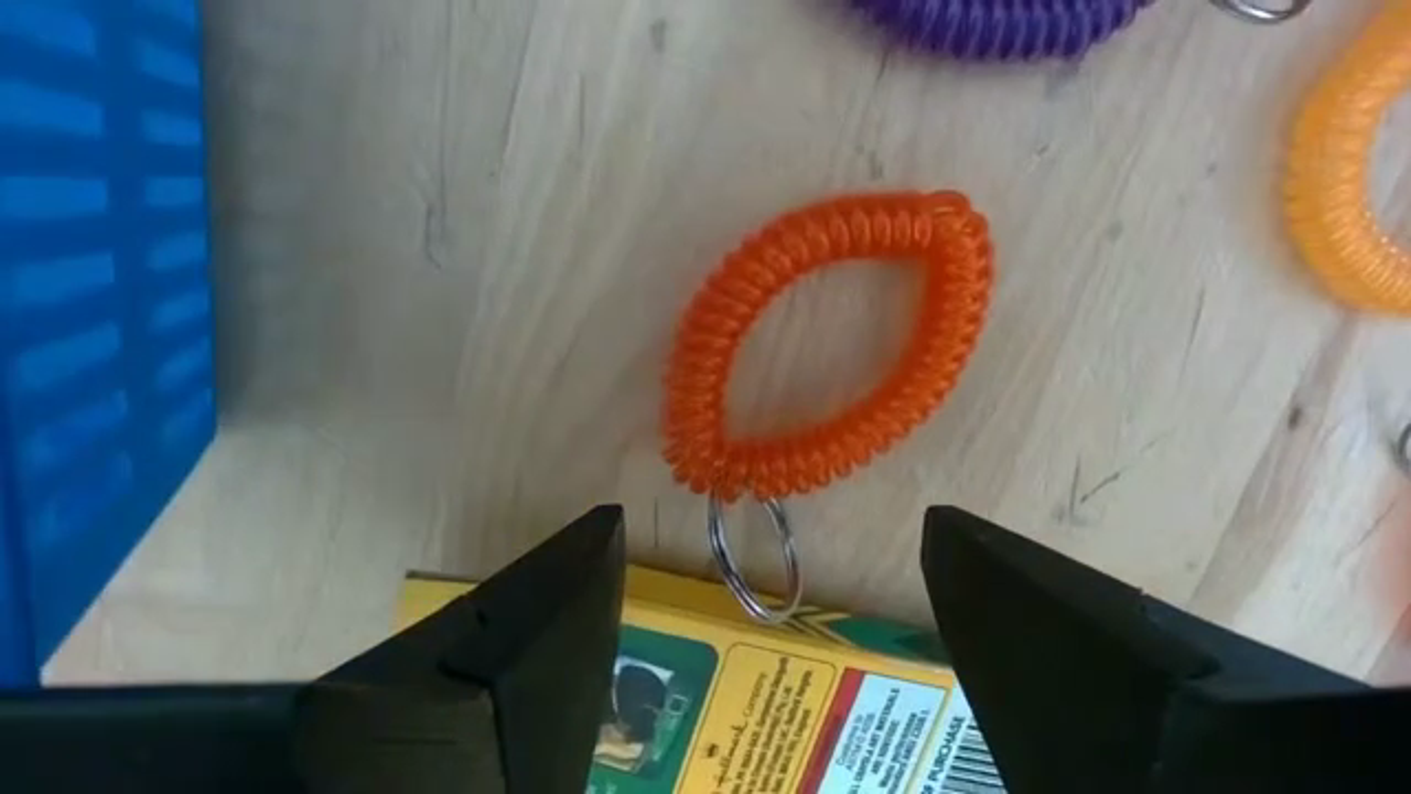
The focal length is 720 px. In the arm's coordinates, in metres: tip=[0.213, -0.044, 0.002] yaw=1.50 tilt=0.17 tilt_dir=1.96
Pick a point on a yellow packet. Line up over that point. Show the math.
Yellow packet: pixel (750, 676)
Going straight down, the gripper lands at: (765, 506)
Gap right in the image ≈ -0.004 m
Gap up in the image ≈ -0.028 m
Image right, in the arm's axes = (cos(yaw), sin(yaw)) = (cos(1.50), sin(1.50)) = (0.071, 0.997)
Image up, in the arm's axes = (-sin(yaw), cos(yaw)) = (-0.997, 0.071)
Move = gap right × image right + gap up × image up = -0.004 × (0.071, 0.997) + (-0.028) × (-0.997, 0.071) = (0.028, -0.006) m
New position = tip + move = (0.213, -0.044) + (0.028, -0.006) = (0.241, -0.050) m
Distance to move = √(0.028² + (-0.006)²) = 0.029 m
Lined up already (within 0.02 m)? 0.029 ≥ 0.02, so no
